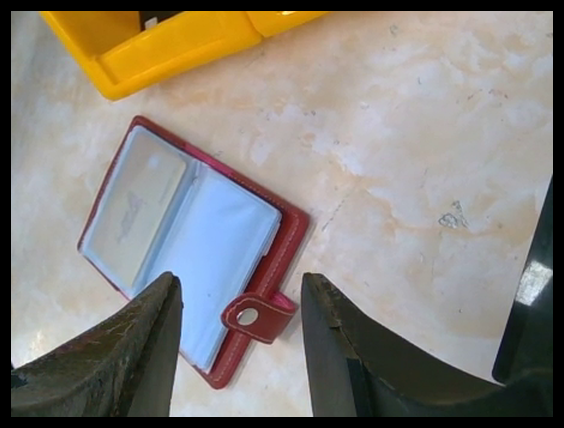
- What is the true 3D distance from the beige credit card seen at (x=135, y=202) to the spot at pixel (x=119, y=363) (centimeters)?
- approximately 24.9 cm
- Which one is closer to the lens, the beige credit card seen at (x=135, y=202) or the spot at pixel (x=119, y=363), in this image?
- the spot at pixel (x=119, y=363)
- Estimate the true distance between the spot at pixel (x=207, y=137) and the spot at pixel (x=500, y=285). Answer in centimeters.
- approximately 18.1 cm
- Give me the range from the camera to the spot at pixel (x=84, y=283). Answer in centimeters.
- approximately 35.5 cm
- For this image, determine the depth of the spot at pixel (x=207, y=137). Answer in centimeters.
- approximately 30.8 cm
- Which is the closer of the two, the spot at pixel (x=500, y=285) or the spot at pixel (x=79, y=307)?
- the spot at pixel (x=500, y=285)
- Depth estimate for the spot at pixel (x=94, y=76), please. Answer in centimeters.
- approximately 30.8 cm
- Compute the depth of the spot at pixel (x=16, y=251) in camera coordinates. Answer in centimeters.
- approximately 41.0 cm
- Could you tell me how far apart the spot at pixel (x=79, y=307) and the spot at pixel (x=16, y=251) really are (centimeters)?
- approximately 10.1 cm
